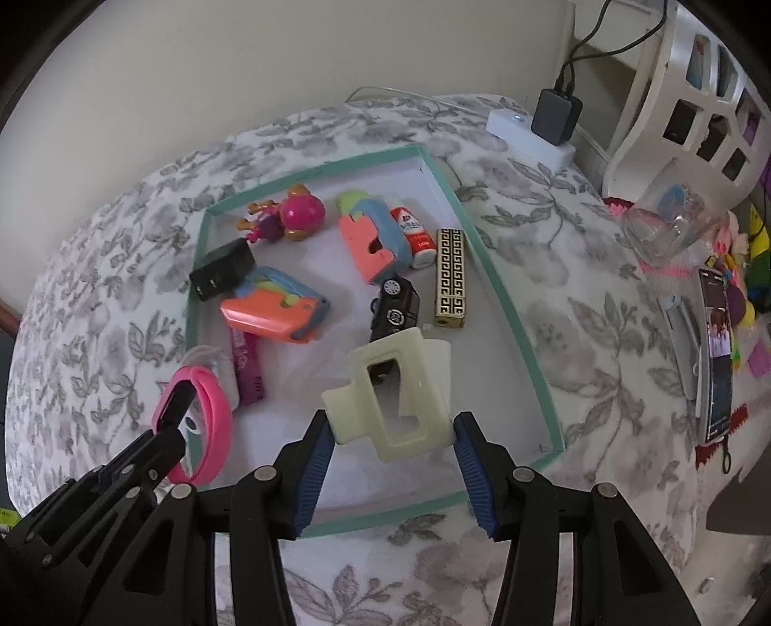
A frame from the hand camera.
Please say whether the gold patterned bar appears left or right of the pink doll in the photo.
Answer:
right
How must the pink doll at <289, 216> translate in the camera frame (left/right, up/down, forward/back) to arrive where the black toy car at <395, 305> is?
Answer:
right by 0.086 metres / down by 0.081 metres / back by 0.040 metres
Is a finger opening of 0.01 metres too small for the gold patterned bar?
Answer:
yes
